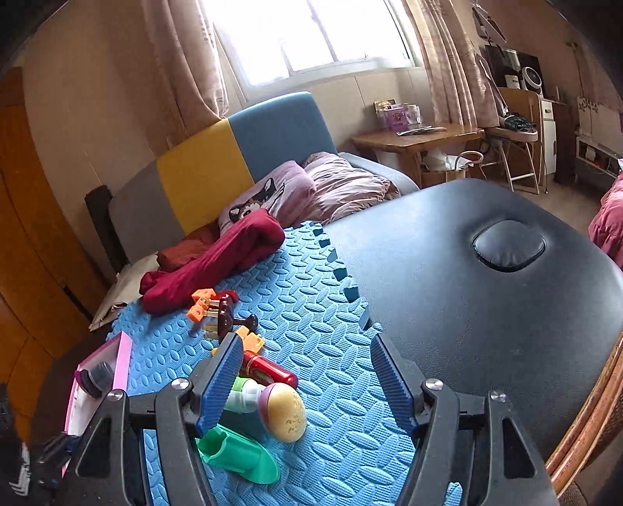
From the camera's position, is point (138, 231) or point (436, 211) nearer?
point (436, 211)

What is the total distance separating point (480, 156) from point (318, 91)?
2.888 feet

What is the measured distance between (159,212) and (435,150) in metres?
1.255

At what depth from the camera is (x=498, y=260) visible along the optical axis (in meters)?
0.273

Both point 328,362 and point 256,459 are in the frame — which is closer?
point 256,459

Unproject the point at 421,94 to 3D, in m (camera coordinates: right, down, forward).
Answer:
(0.725, -1.113, 1.063)

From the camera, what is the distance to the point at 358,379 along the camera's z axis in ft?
0.668

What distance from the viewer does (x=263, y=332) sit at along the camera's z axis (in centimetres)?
29.1

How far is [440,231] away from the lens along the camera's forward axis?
0.356 meters

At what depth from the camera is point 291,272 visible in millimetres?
374

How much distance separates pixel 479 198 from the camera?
0.400m

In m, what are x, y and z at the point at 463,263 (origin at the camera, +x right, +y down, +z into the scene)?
(0.224, -0.011, 0.288)

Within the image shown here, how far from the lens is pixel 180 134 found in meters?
0.915

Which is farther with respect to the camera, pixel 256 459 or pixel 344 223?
pixel 344 223

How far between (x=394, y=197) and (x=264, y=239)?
1.169ft

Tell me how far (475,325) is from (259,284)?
0.311m

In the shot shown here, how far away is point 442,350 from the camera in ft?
0.646

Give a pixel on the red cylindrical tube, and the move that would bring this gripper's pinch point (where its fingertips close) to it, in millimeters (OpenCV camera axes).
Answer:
[269, 370], offset (-36, 58, 83)
